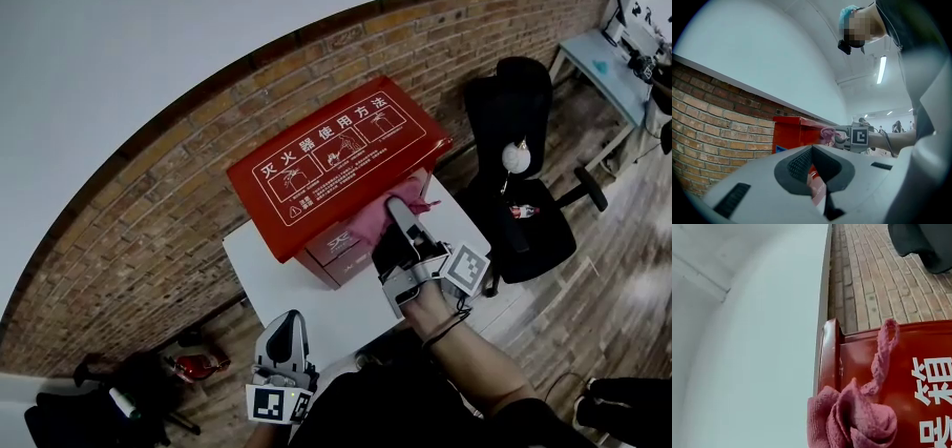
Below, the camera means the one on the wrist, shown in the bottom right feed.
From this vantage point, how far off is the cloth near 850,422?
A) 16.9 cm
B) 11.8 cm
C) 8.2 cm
C) 8.2 cm
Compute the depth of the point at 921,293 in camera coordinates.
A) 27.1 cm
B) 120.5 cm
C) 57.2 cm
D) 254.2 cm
C) 57.2 cm
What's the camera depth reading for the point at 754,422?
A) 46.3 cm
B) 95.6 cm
A) 46.3 cm
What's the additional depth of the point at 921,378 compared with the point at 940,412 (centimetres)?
2.5 cm
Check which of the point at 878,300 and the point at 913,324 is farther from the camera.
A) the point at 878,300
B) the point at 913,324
A) the point at 878,300
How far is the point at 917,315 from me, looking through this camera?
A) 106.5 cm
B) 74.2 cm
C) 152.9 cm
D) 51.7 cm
D) 51.7 cm
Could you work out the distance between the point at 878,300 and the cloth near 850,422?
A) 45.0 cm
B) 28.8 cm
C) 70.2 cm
C) 70.2 cm
